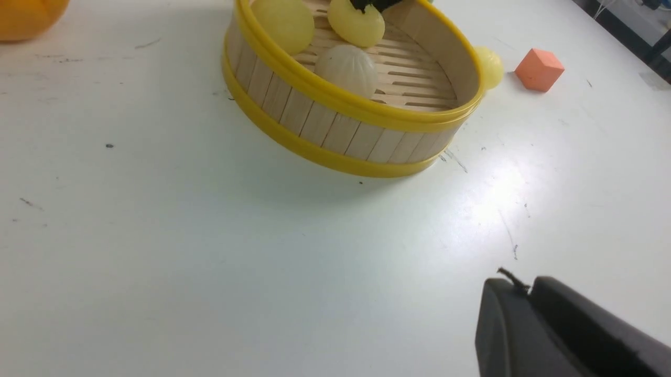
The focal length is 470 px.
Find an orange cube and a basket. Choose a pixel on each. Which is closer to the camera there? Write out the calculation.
Orange cube: at (539, 71), depth ≈ 57.0 cm
Basket: at (380, 136), depth ≈ 35.0 cm
Comparison: 35.0 < 57.0
Closer: basket
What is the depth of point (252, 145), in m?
0.356
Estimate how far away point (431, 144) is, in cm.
38.1
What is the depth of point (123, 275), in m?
0.258
